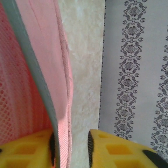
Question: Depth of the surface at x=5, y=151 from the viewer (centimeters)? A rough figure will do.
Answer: The surface at x=5, y=151 sits about 6 cm away.

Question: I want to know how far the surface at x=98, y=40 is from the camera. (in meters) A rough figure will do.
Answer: Close to 0.43 m.

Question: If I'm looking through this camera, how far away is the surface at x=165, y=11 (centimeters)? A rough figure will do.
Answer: The camera is 43 cm from the surface at x=165, y=11.

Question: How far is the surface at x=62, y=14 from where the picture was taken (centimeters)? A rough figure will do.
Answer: Maybe 28 cm.

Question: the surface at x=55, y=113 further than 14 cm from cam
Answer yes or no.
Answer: no

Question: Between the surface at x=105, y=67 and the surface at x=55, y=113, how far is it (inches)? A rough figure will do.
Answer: Looks like 19 in.

